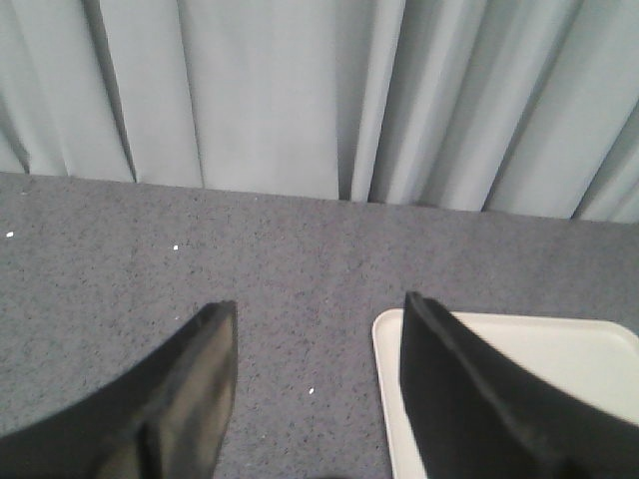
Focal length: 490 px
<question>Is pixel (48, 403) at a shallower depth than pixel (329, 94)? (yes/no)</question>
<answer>Yes.</answer>
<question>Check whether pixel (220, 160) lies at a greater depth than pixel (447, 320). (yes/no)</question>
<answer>Yes.</answer>
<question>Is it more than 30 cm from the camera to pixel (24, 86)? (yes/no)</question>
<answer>Yes.</answer>
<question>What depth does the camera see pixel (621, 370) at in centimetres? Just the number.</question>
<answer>52.0</answer>
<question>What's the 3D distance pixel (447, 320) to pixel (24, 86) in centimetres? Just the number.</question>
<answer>63.1</answer>
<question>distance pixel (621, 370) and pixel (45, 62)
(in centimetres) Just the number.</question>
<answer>70.5</answer>
